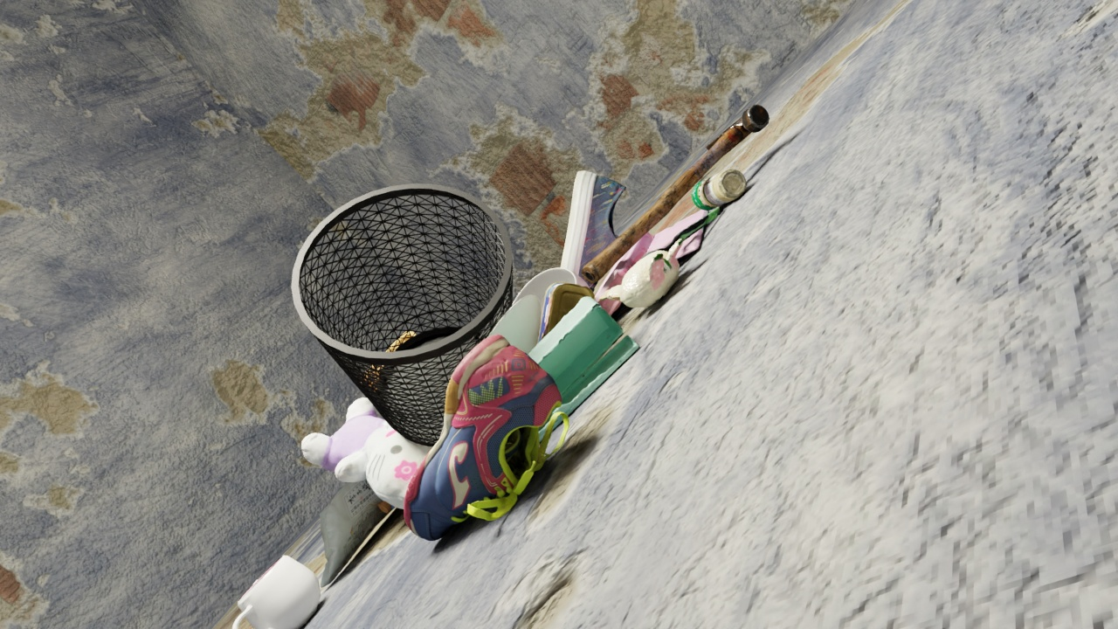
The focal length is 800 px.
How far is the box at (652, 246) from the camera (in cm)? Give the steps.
Edges: (596, 299), (708, 212)
Actual span parallel to the image plane: about 18.4 cm
Apparent span = sqrt((708 - 596)^2 + (299 - 212)^2) = 142 px
Depth = focal length * actual span / apparent span = 800 * 18.4 / 142 = 103.7 cm
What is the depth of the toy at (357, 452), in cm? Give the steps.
Edges: (302, 439), (405, 499)
Actual span parallel to the image plane: about 14.8 cm
Apparent span = sqrt((405 - 302)^2 + (499 - 439)^2) = 119 px
Depth = focal length * actual span / apparent span = 800 * 14.8 / 119 = 99.5 cm
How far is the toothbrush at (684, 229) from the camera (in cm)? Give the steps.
Edges: (647, 250), (720, 210)
Actual span parallel to the image plane: about 9.8 cm
Apparent span = sqrt((720 - 647)^2 + (250 - 210)^2) = 83 px
Depth = focal length * actual span / apparent span = 800 * 9.8 / 83 = 94.5 cm
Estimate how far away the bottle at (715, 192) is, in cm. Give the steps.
Edges: (692, 200), (746, 179)
Actual span parallel to the image plane: about 7.5 cm
Apparent span = sqrt((746 - 692)^2 + (200 - 179)^2) = 58 px
Depth = focal length * actual span / apparent span = 800 * 7.5 / 58 = 103.4 cm
